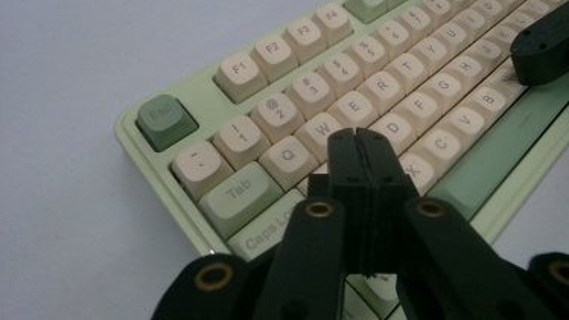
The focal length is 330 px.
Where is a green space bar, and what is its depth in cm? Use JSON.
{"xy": [466, 186], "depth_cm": 13.0}
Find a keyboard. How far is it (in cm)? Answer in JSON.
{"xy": [390, 64], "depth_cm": 16.1}
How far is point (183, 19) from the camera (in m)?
0.219
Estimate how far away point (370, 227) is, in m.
0.075
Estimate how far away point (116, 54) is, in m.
0.200
